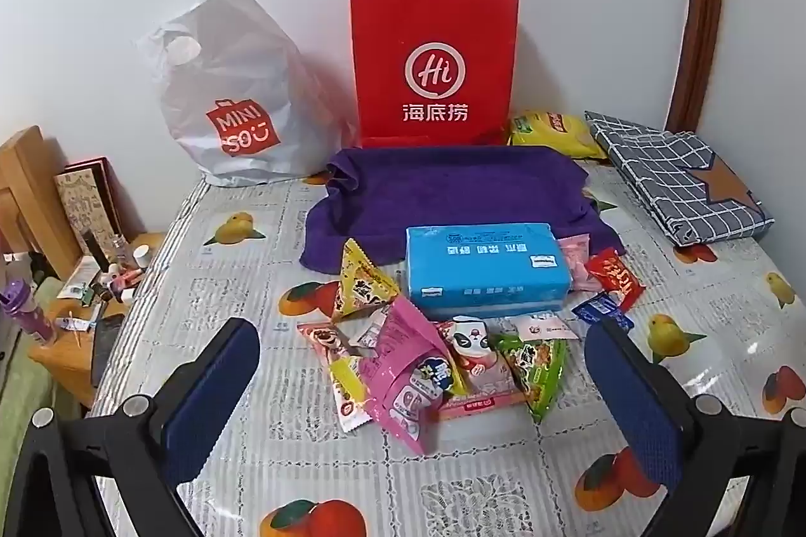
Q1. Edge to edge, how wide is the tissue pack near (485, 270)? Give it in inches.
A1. 3.7 inches

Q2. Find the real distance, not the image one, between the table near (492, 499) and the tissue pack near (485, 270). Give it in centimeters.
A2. 20.3 centimeters

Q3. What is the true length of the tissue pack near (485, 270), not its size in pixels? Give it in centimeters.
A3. 15.3 centimeters

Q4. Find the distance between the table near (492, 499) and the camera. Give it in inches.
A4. 9.2 inches

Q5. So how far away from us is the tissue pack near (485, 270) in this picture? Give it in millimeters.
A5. 355 millimeters

